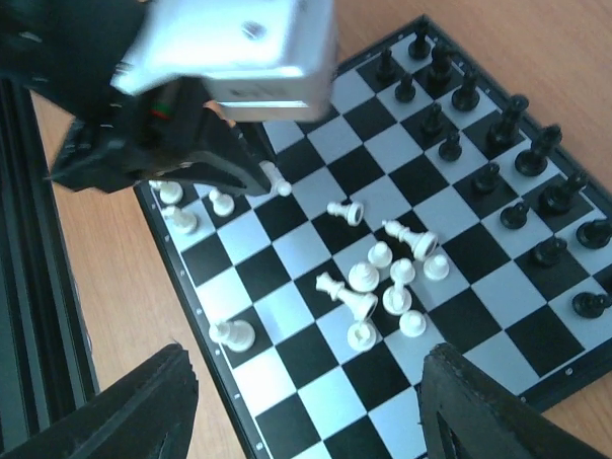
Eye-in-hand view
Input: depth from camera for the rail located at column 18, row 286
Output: Approximately 33.2 cm.
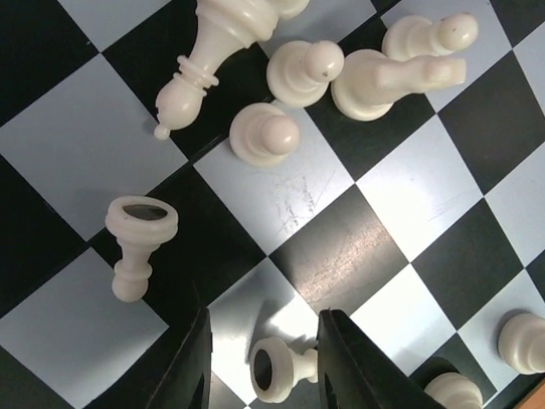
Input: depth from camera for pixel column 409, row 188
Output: Approximately 11.4 cm.
